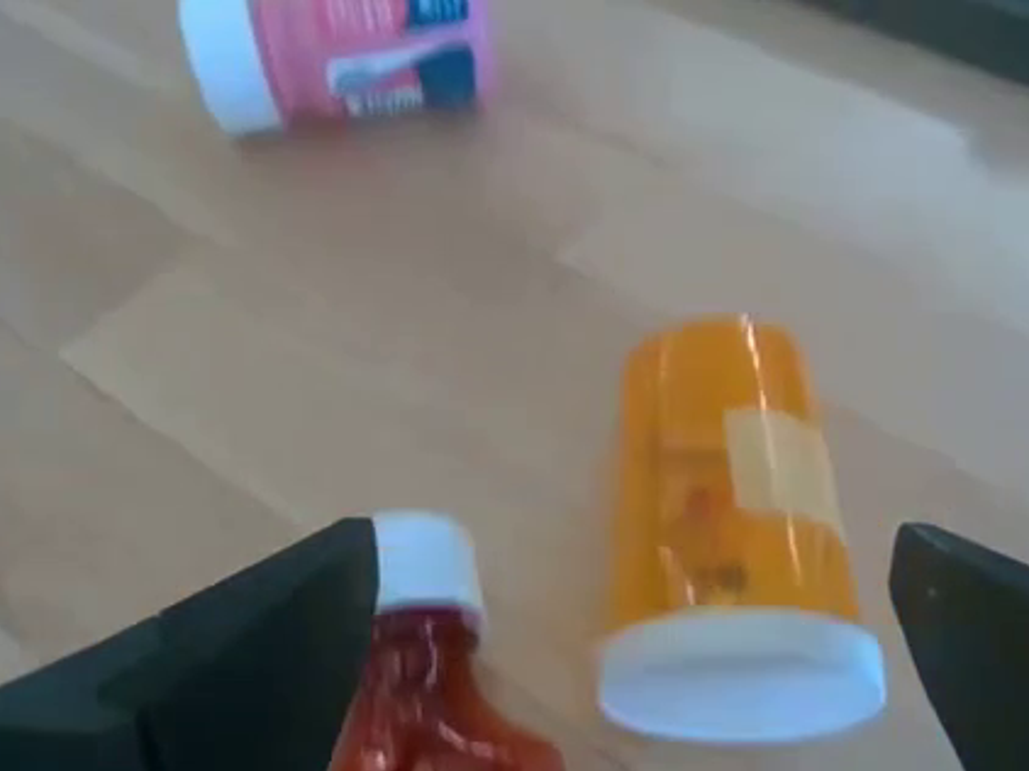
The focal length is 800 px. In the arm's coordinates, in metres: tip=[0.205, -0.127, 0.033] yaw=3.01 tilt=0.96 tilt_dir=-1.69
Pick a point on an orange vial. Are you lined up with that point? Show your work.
Orange vial: pixel (732, 550)
Spot straight below the gripper: (632, 615)
Gap right in the picture ≈ 0.015 m
Gap up in the picture ≈ 0.008 m
Picture right, in the arm's axes = (cos(yaw), sin(yaw)) = (cos(3.01), sin(3.01)) = (-0.991, 0.131)
Picture up, in the arm's axes = (-sin(yaw), cos(yaw)) = (-0.131, -0.991)
Move = gap right × picture right + gap up × picture up = 0.015 × (-0.991, 0.131) + 0.008 × (-0.131, -0.991) = (-0.016, -0.006) m
Target = tip + move = (0.205, -0.127) + (-0.016, -0.006) = (0.189, -0.133) m
Length of the move = √((-0.016)² + (-0.006)²) = 0.017 m
Lined up (within 0.02 m)? 0.017 < 0.02, so yes
